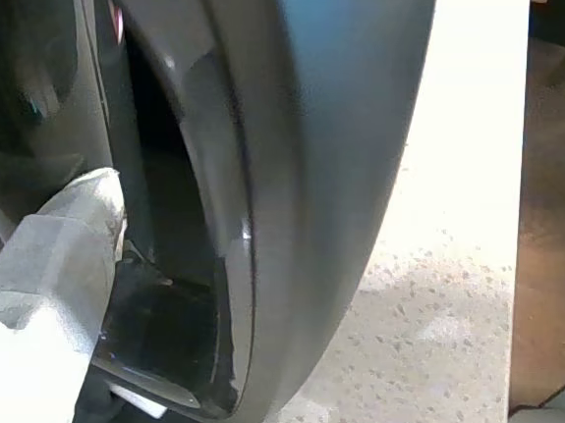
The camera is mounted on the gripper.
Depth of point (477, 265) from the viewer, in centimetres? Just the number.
32.2

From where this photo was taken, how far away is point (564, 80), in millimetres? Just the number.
1532

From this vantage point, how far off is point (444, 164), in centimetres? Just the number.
35.8

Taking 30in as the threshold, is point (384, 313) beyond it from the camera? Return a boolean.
false

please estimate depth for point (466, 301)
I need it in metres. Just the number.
0.307

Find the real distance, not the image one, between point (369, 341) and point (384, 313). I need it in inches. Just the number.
0.7

